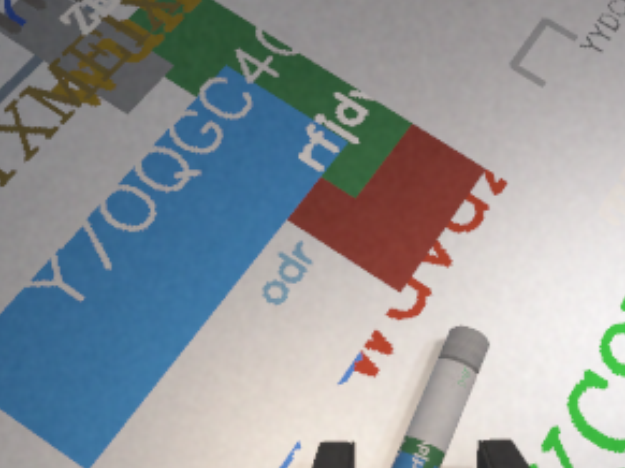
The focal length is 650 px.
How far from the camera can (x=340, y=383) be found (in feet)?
0.450

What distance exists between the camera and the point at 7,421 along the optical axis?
134mm

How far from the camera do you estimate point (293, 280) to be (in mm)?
147

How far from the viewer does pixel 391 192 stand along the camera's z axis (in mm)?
157

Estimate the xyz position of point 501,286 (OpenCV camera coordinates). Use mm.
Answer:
(44, 13, 147)

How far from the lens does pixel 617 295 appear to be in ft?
0.479

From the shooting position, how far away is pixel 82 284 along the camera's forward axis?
0.482 ft

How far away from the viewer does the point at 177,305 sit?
0.145m

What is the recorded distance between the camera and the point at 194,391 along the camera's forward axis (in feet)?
0.447

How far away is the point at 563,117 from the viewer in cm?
16.7
